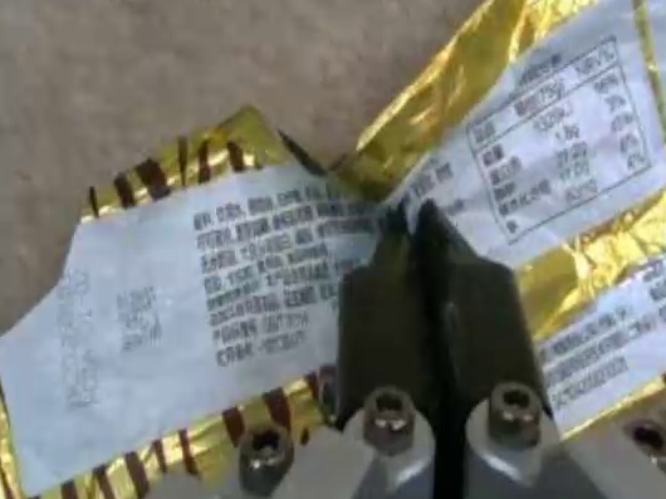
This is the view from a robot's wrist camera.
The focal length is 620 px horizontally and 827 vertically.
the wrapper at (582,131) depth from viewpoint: 14 cm
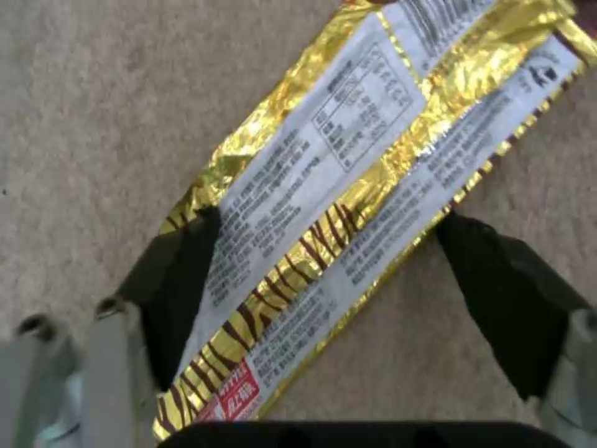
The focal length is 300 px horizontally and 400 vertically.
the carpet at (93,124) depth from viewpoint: 12 cm
